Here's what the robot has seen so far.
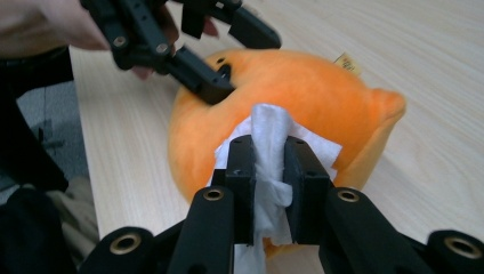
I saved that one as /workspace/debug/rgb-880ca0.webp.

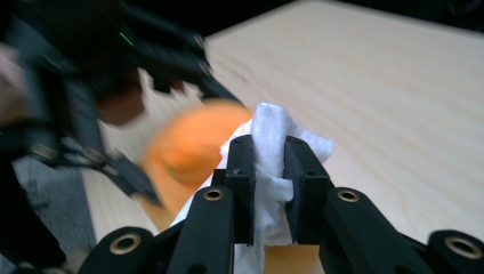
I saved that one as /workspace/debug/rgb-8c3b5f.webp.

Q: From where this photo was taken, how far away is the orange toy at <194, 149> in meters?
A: Approx. 0.129 m
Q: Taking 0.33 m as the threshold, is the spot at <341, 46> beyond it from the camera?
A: Yes
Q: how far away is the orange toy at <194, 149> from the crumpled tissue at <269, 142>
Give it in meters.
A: Approx. 0.044 m
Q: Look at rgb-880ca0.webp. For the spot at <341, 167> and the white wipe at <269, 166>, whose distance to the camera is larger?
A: The spot at <341, 167>
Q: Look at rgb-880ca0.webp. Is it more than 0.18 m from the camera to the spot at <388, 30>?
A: Yes
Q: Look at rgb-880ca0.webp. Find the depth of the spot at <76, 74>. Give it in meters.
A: Approx. 0.324 m
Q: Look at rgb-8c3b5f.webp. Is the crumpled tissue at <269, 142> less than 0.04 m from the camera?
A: No
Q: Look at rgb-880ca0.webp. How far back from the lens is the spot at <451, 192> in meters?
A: Approx. 0.173 m
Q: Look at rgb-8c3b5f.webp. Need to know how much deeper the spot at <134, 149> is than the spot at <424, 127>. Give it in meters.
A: Approx. 0.044 m
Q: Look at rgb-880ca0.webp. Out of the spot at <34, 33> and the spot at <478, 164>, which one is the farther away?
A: The spot at <34, 33>
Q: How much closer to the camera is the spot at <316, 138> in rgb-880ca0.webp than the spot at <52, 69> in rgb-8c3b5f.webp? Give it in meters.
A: 0.034 m
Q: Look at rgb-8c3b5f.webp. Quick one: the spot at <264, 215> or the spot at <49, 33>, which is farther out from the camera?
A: The spot at <49, 33>
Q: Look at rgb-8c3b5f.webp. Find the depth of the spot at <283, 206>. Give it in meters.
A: Approx. 0.088 m
